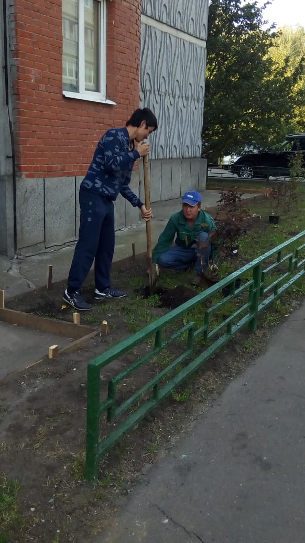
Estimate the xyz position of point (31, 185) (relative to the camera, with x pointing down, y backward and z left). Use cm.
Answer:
(-102, -586, 144)

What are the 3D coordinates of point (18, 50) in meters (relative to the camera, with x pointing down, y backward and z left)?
(-2.45, -5.37, 1.48)

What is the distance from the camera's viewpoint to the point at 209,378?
11.8ft

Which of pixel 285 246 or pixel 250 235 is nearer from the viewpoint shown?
pixel 285 246

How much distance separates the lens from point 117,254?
20.6ft

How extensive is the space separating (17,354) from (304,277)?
3.82m

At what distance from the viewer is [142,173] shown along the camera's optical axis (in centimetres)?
870

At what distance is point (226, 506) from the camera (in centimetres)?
237

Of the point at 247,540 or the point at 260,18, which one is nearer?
the point at 247,540

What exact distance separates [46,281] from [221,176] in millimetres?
16220

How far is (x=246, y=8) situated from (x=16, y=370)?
14.4 metres

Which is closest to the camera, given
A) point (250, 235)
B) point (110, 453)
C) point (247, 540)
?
point (247, 540)

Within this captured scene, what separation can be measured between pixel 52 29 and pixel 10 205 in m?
2.17

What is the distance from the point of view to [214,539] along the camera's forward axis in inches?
85.8

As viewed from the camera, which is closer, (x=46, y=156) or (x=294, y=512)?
(x=294, y=512)

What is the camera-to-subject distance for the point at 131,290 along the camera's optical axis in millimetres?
5111

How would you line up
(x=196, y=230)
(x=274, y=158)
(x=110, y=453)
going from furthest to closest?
(x=274, y=158)
(x=196, y=230)
(x=110, y=453)

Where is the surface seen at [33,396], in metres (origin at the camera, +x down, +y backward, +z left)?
(0.76, -3.05, 0.73)

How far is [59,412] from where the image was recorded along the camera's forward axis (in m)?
2.90

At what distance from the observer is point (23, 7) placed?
5335 millimetres

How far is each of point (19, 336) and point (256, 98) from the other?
12.3 metres

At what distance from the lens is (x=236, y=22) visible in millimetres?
14646

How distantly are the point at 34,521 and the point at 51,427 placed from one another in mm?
646
